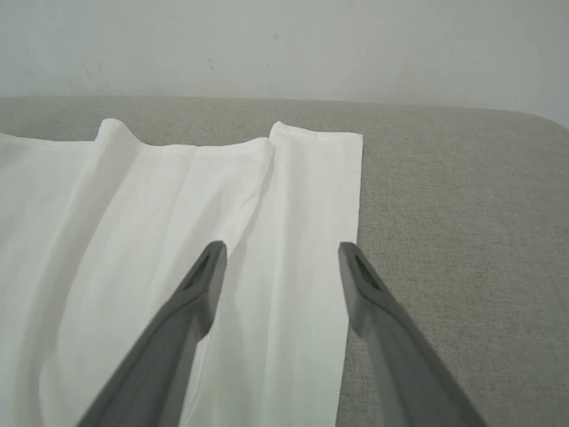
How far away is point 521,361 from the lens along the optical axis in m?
0.180

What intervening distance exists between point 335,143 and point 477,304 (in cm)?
20.4

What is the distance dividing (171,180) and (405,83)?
467 mm

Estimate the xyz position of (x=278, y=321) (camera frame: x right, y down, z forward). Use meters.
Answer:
(-0.004, 0.073, 0.197)

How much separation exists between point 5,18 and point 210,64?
405 millimetres

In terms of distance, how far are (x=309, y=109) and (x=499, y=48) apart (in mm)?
360

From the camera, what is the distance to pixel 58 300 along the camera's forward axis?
210 millimetres

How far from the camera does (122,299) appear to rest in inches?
8.22

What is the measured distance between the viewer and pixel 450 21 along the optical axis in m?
0.455

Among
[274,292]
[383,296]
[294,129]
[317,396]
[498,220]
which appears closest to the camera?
[383,296]

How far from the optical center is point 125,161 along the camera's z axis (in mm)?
295

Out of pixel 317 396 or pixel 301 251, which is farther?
pixel 301 251

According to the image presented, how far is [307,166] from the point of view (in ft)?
0.980

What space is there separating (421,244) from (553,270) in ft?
0.338

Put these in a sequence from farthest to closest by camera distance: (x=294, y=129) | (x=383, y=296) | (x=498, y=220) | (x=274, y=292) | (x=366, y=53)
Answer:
(x=366, y=53), (x=294, y=129), (x=498, y=220), (x=274, y=292), (x=383, y=296)

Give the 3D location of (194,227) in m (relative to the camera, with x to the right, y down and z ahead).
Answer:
(-0.072, 0.011, 0.234)

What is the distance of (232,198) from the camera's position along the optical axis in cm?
25.9

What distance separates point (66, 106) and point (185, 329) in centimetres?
49.2

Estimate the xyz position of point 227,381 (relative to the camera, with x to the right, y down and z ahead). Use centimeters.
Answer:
(-3.5, 10.3, 17.9)

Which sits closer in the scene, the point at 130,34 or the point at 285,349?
the point at 285,349

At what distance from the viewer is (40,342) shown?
192 mm

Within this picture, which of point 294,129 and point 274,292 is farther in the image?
point 294,129

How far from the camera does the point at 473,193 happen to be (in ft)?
0.917
